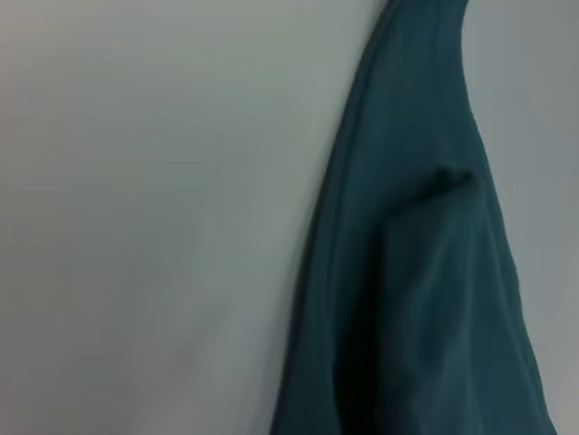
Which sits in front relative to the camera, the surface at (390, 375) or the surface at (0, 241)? The surface at (0, 241)
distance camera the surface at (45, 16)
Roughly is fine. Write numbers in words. One hundred twenty-seven millimetres
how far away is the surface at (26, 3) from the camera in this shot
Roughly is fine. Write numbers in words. One hundred twenty-four millimetres
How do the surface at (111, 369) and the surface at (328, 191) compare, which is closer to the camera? The surface at (111, 369)
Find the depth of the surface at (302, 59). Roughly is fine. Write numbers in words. Two hundred six millimetres
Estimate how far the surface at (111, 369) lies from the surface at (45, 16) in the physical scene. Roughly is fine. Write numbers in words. Fifty-six millimetres
